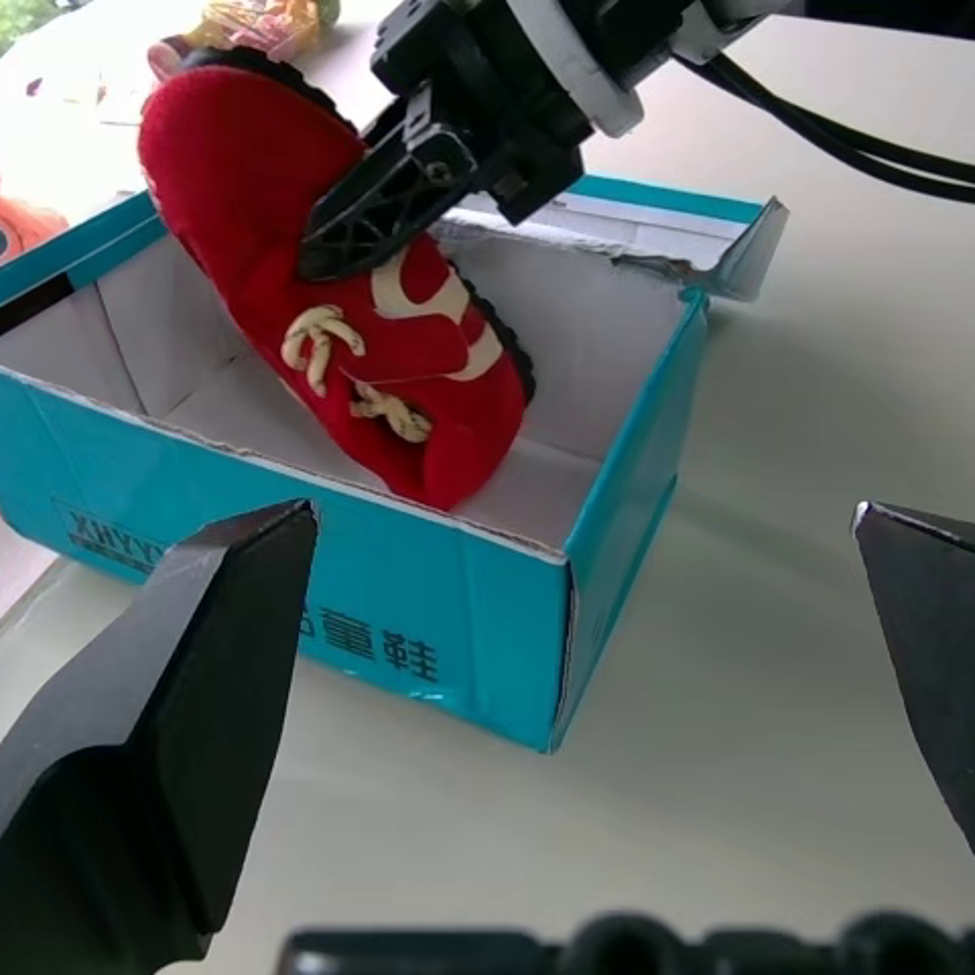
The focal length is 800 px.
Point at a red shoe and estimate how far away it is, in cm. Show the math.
Location: (411, 374)
Opposite edges: (177, 75), (489, 476)
Size in the image = sqrt((489 - 177)^2 + (476 - 75)^2) = 508 px
Actual size ≈ 15.1 cm
Distance from the camera = focal length * actual size / size in the image = 800 * 15.1 / 508 = 23.8 cm
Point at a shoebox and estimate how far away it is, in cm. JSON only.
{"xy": [112, 411], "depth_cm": 20.3}
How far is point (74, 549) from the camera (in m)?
0.265
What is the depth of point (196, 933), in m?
0.070
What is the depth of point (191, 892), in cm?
6.7
